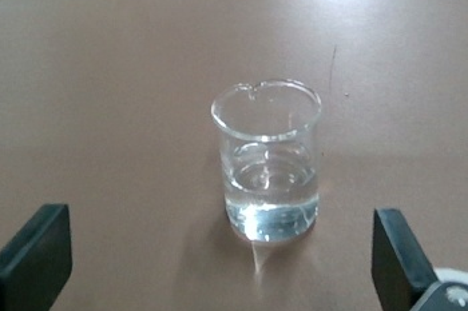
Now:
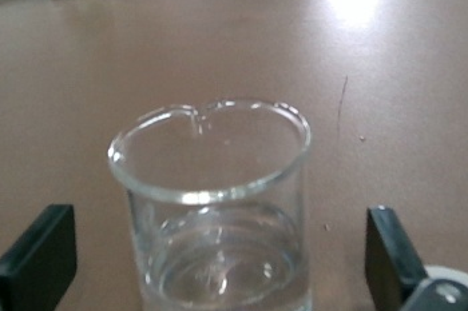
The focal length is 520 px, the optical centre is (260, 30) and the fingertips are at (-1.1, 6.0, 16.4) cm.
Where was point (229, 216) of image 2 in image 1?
[267, 148]
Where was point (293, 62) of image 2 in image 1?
[293, 32]
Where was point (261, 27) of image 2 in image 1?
out of view
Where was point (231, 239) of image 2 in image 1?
[271, 161]
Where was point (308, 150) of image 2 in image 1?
[319, 114]
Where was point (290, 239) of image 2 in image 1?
[307, 160]
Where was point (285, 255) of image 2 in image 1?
[303, 169]
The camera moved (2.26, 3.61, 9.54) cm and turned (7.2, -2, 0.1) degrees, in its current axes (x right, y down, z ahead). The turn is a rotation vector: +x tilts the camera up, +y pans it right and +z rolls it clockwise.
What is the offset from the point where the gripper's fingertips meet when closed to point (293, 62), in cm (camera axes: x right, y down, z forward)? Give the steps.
In image 1: (293, 32)
Lens distortion: small
Corrected for the turn = (293, 32) rotated by (-7.2, 2, -0.1) degrees = (312, 98)
Disparity in y = 98 - 62 = 36 px
Pixels from centre = 98 - 30 = 68 px
Depth = (focal length * move down - pixels from centre * move ahead) / disparity = (520 * 3.61 - 68 * 9.54) / 36 = (1877.2 - 648.72) / 36 = 1228.48 / 36 = 34.1 cm
Right of the camera = (x - centre x) * depth / focal length = (293 - 260) * 34.1 / 520 = 2.2 cm
Down from the camera = (y - centre y) * depth / focal length = (62 - 30) * 34.1 / 520 = 2.1 cm
From the fingertips = (right, down, depth) - fingertips = (2.2, 2.1, 34.1) - (-1.1, 6.0, 16.4) = (3.3, -3.9, 17.7) cm
Between the fingers? no
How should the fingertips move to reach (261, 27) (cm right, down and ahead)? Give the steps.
In image 1: out of view, so can't triangulate
Depth ≈ 42.1 cm
Right of the camera = (x - centre x) * depth / focal length = (261 - 260) * 42.1 / 520 = 0.1 cm
Down from the camera = (y - centre y) * depth / focal length = (27 - 30) * 42.1 / 520 = -0.2 cm
From the fingertips = (right, down, depth) - fingertips = (0.1, -0.2, 42.1) - (-1.1, 6.0, 16.4) = (1.2, -6.2, 25.7) cm
Between the fingers? no
